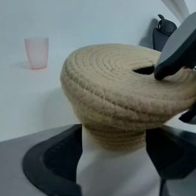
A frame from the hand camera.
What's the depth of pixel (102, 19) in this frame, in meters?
Approx. 0.450 meters.

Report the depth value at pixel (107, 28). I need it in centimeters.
Approx. 50.2 centimeters.

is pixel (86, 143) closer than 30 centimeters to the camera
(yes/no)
Yes.

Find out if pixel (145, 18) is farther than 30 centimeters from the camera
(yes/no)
Yes.

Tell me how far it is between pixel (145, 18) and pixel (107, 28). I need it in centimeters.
Approx. 45.0 centimeters.

